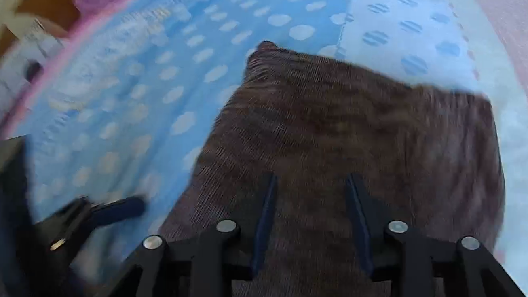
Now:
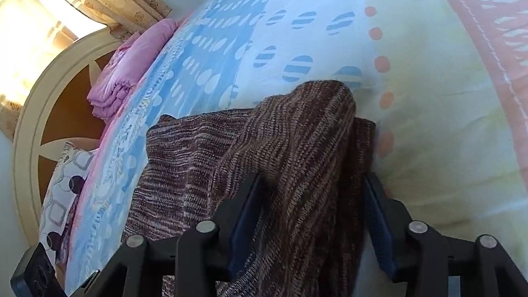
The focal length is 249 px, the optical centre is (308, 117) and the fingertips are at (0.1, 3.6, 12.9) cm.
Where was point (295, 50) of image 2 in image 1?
[409, 49]
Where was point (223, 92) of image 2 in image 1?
[322, 46]
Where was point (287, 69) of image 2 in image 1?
[404, 62]
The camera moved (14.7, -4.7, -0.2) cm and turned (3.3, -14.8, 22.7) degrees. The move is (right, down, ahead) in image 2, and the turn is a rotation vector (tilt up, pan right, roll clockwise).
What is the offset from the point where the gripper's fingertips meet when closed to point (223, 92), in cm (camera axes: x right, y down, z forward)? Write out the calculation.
Match in image 1: (322, 46)
Lens distortion: small
Without the rotation = (322, 46) rotated by (-3.3, 14.8, -22.7) degrees = (360, 46)
Parallax in x = 360 - 223 = 137 px
Pixels from centre = 360 - 308 = 52 px
Depth = (focal length * move right - pixels from centre * move ahead) / parallax = (249 * 14.7 - 52 * (-0.2)) / 137 = (3660.3 - (-10.4)) / 137 = 3670.7 / 137 = 26.8 cm
Right of the camera ≈ -9.5 cm
Down from the camera ≈ -2.8 cm
From the fingertips = (right, down, depth) - fingertips = (-9.5, -2.8, 26.8) - (0.1, 3.6, 12.9) = (-9.6, -6.4, 13.9) cm
Would closing now pinch that exact spot? no
